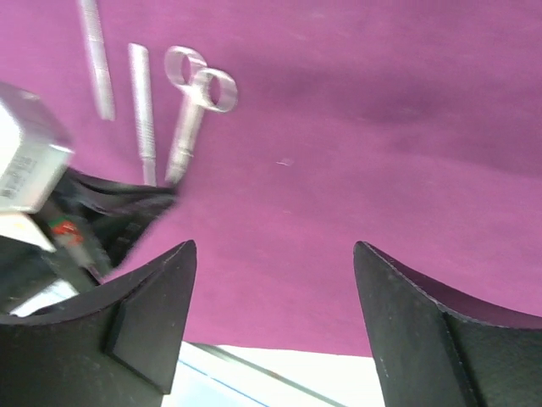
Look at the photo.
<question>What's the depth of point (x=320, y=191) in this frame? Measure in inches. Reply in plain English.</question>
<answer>From the look of it, point (x=320, y=191) is 8.9 inches from the camera.</answer>
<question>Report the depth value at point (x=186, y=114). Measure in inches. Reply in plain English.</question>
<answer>Looking through the camera, point (x=186, y=114) is about 9.6 inches away.</answer>
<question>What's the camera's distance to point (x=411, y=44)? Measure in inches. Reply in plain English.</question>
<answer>The camera is separated from point (x=411, y=44) by 6.1 inches.</answer>
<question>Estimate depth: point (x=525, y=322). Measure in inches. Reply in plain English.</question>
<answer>The camera depth at point (x=525, y=322) is 2.3 inches.</answer>
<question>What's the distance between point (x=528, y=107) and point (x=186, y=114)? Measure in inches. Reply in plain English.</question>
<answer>As the crow flies, point (x=528, y=107) to point (x=186, y=114) is 8.1 inches.</answer>
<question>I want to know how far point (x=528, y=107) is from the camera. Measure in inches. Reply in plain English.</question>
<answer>The estimated depth of point (x=528, y=107) from the camera is 5.8 inches.</answer>
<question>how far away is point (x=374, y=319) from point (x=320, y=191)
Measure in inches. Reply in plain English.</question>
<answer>Straight-line distance, point (x=320, y=191) to point (x=374, y=319): 4.7 inches.</answer>
